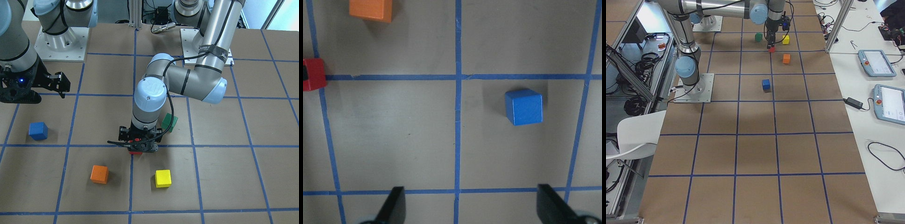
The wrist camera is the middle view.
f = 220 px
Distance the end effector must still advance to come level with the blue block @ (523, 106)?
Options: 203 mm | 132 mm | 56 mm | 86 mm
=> 203 mm
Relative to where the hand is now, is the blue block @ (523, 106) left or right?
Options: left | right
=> right
